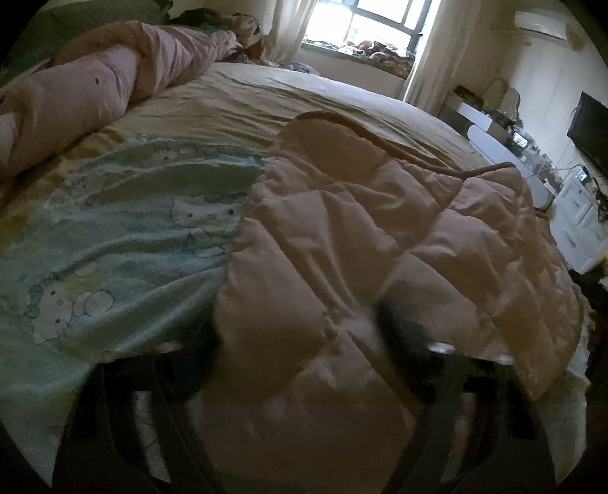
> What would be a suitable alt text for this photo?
A wrist-camera view of a pinkish quilted cloth lying on a bed in a dim bedroom with a bright window.
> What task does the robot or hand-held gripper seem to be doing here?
It seems to be handling or folding a quilted cloth on a bed.
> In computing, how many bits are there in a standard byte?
A standard byte has eight bits.
> what depth is the blue cartoon-print sheet at [125, 243] at
[m]
0.204
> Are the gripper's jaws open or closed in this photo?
The gripper looks open, with its two dark jaws spread apart.
> what is distance of the tan bedsheet at [266, 95] to the camera
[m]
0.657
